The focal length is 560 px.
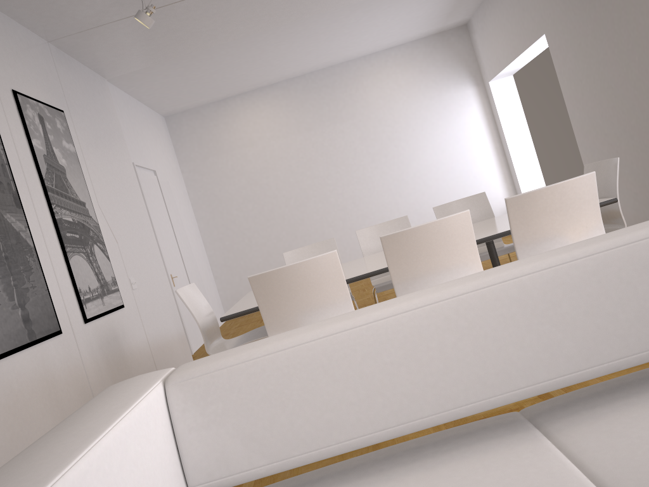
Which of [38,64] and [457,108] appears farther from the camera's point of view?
[457,108]

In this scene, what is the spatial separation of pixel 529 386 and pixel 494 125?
8642 millimetres

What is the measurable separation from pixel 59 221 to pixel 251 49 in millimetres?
4029

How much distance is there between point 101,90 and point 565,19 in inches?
200

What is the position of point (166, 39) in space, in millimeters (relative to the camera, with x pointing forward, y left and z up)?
(5715, 1608, 1953)

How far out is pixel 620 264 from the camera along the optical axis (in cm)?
119

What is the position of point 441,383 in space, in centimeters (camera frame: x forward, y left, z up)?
(117, -24, -32)

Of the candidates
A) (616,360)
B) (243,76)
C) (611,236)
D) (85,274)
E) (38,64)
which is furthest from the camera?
(243,76)

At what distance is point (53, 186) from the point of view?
4.23 m

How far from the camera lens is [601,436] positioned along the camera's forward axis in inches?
42.7

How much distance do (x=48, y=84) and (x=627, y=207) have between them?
19.0 feet

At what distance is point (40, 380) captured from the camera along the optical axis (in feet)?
11.0

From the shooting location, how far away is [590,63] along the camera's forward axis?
5.87m

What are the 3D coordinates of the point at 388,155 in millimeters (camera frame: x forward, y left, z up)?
(9239, -1047, 1260)

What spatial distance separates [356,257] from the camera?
9.27 metres

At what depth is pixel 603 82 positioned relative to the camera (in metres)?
5.73

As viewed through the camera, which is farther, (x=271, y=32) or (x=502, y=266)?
(x=271, y=32)

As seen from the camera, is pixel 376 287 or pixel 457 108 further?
pixel 457 108

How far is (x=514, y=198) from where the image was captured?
2825 mm

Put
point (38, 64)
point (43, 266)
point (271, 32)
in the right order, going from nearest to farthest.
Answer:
point (43, 266) < point (38, 64) < point (271, 32)

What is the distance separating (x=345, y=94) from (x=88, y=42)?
4.76m

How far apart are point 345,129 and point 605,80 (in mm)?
4343

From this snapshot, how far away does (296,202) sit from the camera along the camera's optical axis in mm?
9265
